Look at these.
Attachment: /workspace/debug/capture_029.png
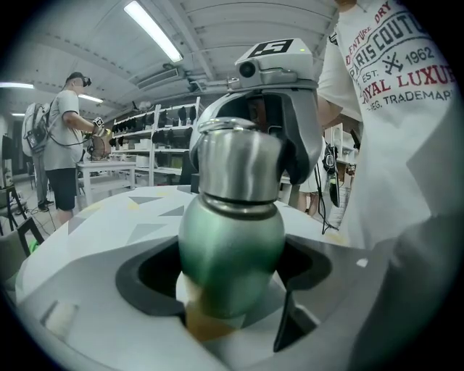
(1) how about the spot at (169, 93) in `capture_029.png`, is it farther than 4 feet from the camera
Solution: Yes
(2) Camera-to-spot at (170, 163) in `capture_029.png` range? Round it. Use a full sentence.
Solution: From where the picture was taken, the spot at (170, 163) in `capture_029.png` is about 8 feet away.
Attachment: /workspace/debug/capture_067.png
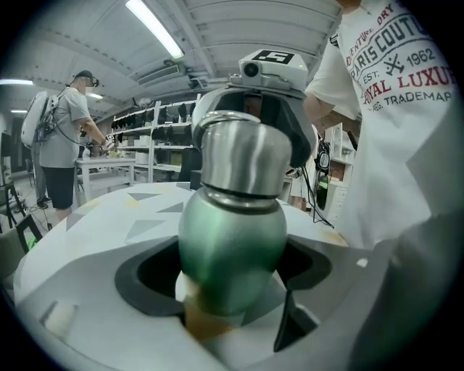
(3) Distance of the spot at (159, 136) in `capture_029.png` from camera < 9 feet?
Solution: Yes
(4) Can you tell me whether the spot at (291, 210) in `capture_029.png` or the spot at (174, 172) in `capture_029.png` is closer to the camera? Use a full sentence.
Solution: In the comparison between the spot at (291, 210) in `capture_029.png` and the spot at (174, 172) in `capture_029.png`, the closer to the camera is the spot at (291, 210) in `capture_029.png`.
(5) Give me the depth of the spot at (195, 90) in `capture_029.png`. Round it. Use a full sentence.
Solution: The spot at (195, 90) in `capture_029.png` lies at roughly 7 feet from the camera.
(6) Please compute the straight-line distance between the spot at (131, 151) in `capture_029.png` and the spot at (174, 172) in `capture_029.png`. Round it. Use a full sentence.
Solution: A straight line from the spot at (131, 151) in `capture_029.png` to the spot at (174, 172) in `capture_029.png` would be 5 feet long.
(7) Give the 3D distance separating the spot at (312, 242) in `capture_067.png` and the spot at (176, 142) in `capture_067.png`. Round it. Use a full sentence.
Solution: The segment joining the spot at (312, 242) in `capture_067.png` and the spot at (176, 142) in `capture_067.png` has a length of 8 feet.
